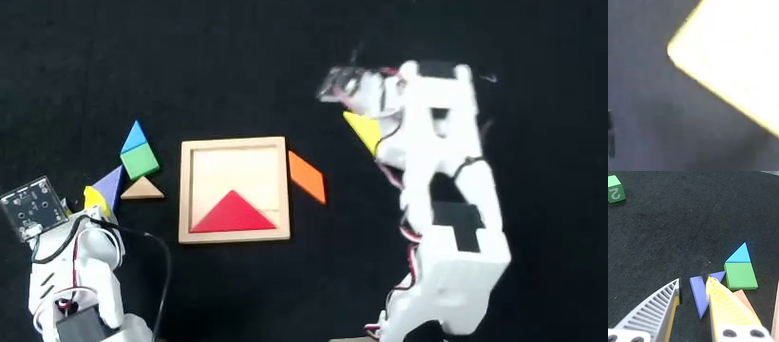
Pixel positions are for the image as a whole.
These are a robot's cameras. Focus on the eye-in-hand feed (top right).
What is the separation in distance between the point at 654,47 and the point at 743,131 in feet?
0.194

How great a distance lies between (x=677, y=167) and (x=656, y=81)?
1.92 inches

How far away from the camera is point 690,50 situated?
138 mm

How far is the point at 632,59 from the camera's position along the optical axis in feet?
0.449

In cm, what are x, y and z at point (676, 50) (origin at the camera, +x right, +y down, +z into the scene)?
(-0.7, -1.4, 13.7)

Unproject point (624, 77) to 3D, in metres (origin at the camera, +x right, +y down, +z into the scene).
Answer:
(-0.029, -0.003, 0.140)

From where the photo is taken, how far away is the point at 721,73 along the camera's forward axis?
0.144m

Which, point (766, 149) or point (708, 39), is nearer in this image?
point (708, 39)

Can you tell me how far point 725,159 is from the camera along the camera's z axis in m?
0.169

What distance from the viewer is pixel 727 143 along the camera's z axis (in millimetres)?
164

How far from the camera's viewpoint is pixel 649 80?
142 mm

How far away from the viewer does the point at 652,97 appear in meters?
0.147

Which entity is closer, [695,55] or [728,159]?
[695,55]

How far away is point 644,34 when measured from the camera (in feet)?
0.434

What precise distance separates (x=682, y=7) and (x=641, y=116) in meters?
0.052

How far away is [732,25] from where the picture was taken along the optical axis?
13.5cm

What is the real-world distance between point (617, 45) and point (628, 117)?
0.035m

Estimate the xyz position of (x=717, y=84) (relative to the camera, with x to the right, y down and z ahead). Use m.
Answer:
(0.010, -0.001, 0.146)

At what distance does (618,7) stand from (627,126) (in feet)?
0.182

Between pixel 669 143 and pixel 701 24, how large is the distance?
5.9cm

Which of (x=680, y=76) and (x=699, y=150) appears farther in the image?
(x=699, y=150)
